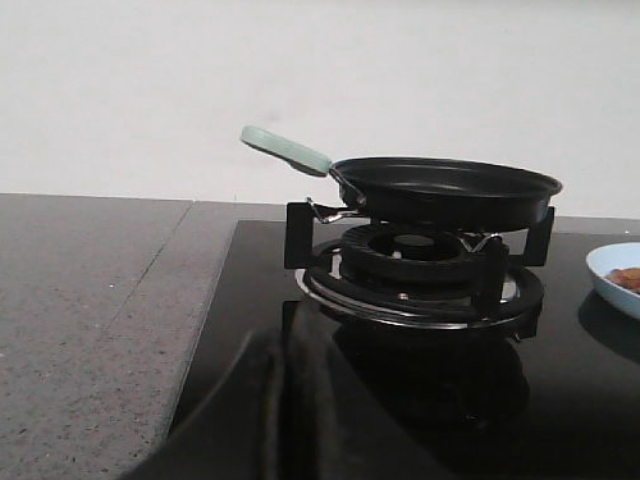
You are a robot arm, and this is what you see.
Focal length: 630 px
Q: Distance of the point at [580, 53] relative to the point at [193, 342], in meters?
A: 0.57 meters.
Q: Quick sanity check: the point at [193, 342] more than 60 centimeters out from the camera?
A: No.
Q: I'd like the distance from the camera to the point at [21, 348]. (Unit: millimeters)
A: 364 millimeters.
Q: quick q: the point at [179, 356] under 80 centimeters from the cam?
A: Yes.
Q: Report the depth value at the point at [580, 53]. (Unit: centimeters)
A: 72 centimeters.
